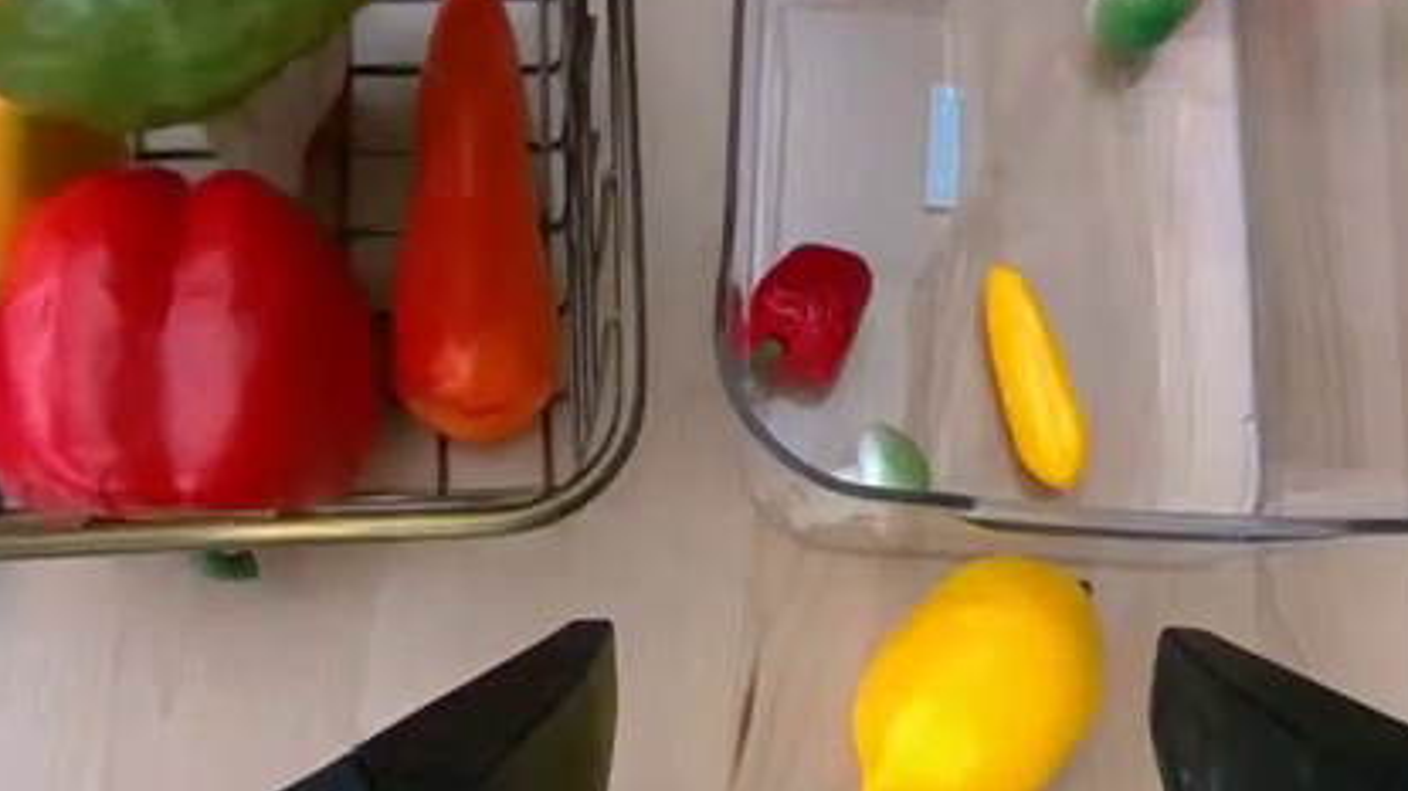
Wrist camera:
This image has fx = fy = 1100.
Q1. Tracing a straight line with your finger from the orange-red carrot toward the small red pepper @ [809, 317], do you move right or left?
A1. right

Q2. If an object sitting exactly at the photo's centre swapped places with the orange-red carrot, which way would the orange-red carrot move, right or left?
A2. right

